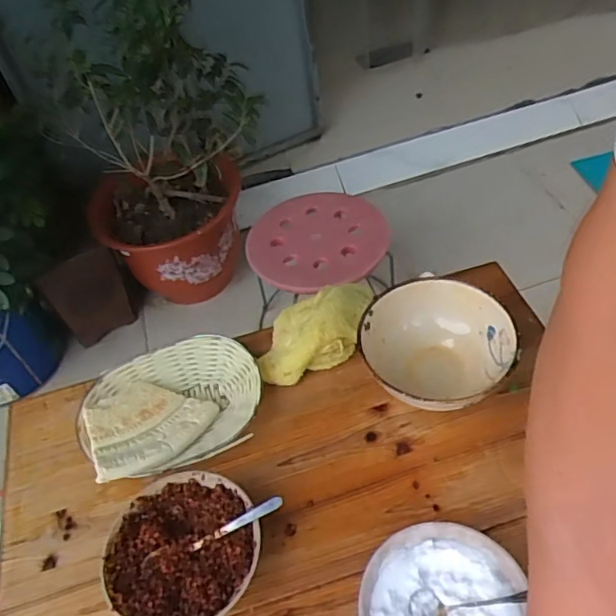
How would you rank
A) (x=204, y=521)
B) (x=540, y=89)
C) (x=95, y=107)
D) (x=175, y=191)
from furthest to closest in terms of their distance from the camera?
(x=540, y=89) > (x=175, y=191) > (x=95, y=107) > (x=204, y=521)

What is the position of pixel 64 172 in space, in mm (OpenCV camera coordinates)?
(-564, -314, 1327)

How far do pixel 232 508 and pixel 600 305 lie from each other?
1.285 ft

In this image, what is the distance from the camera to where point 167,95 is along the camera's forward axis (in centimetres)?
114.5

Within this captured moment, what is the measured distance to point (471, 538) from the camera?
20.13 inches

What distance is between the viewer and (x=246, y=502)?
1.807 ft

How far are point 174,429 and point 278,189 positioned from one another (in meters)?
1.24

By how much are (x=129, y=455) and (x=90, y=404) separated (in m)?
0.10

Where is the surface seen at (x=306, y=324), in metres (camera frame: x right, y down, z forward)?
(-0.001, 0.020, 0.686)

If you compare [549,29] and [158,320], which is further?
[549,29]

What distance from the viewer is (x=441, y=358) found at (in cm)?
67.3

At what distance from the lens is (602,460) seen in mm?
302

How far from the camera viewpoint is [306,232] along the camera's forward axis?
126.3cm

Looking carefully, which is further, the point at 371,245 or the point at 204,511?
the point at 371,245

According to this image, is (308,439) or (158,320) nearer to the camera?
(308,439)

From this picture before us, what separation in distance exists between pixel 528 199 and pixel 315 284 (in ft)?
2.86

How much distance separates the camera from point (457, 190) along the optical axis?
171.8 centimetres

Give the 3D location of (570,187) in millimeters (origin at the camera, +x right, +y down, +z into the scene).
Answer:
(737, -339, 1612)

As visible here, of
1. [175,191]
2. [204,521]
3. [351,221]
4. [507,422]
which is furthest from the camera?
[175,191]

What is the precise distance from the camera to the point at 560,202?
159.8 centimetres

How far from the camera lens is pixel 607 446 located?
30.0 centimetres

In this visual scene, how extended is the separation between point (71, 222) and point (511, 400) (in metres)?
1.13

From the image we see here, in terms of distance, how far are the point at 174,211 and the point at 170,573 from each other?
42.17 inches
